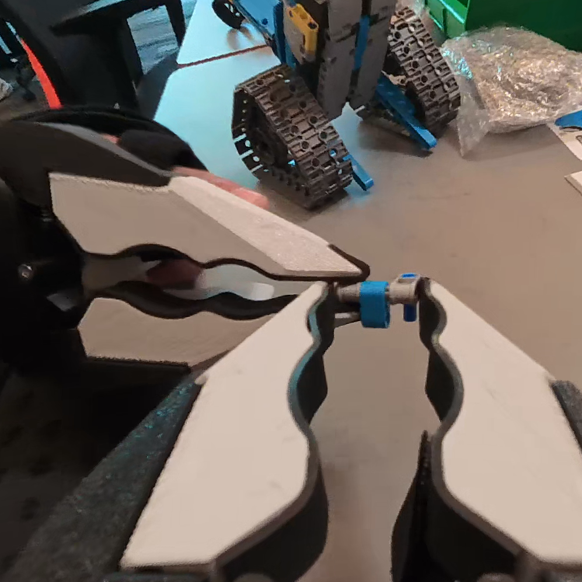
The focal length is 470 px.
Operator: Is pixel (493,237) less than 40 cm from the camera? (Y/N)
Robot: Y.
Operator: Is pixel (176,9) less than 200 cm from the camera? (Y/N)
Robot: Y.
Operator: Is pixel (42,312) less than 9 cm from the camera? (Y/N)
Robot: N.
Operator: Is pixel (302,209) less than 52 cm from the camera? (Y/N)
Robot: Y.
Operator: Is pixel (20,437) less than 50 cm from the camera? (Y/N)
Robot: Y.
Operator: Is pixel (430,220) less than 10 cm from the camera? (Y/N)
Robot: N.
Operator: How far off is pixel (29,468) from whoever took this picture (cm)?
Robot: Roughly 23.9 cm from the viewpoint.
